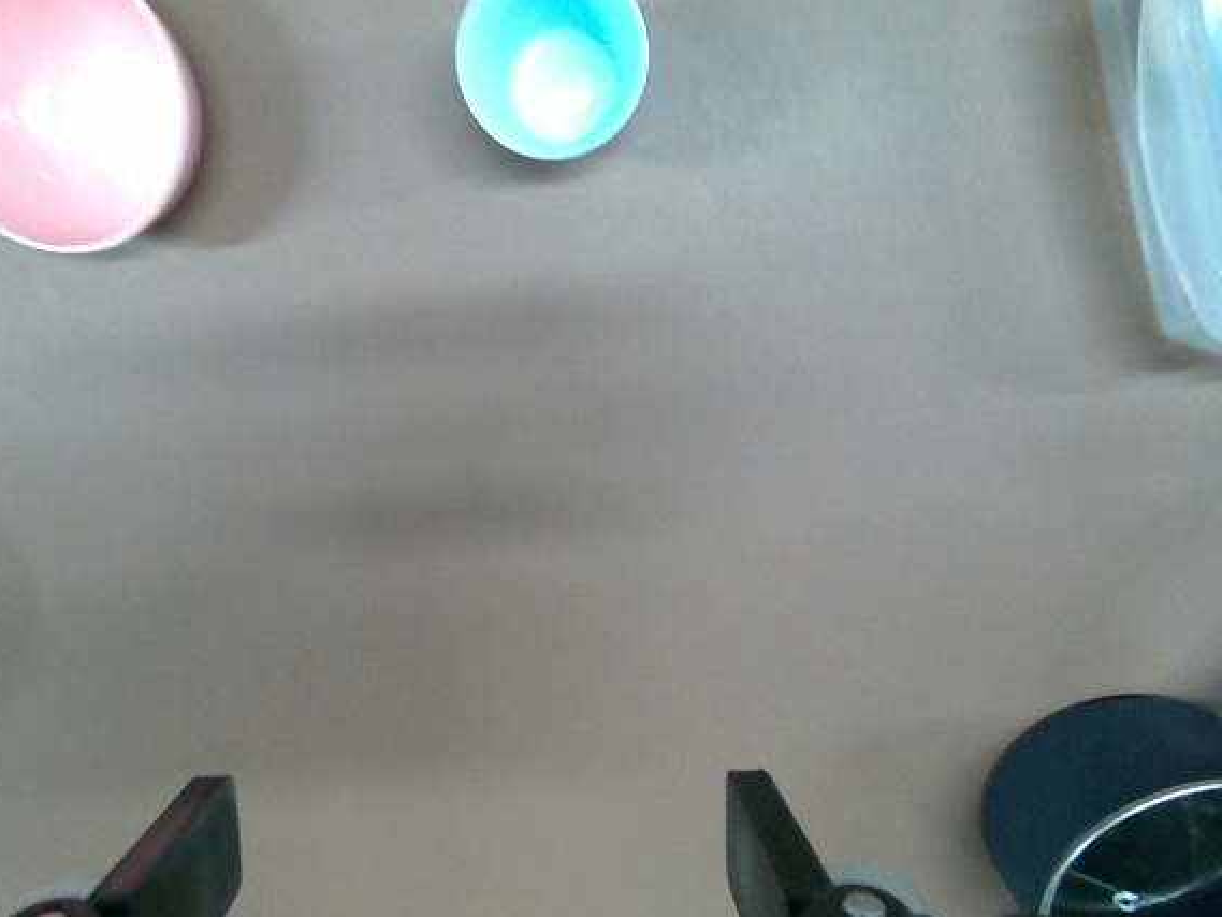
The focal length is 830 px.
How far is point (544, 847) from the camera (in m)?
0.55
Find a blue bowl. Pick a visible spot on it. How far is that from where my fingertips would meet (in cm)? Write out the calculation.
Where the fingertips would meet: pixel (485, 782), depth ≈ 16.4 cm
Blue bowl: pixel (550, 46), depth ≈ 39.9 cm
Forward = object depth - fingertip depth = 39.9 - 16.4 = 23.5 cm
Right of the fingertips ≈ 1.6 cm
Down from the fingertips ≈ -27.0 cm
Straight-line distance = √(forward² + right² + down²) = √(23.5² + 1.6² + (-27.0)²) = 35.8 cm
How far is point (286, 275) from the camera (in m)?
0.45
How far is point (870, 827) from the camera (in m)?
0.52
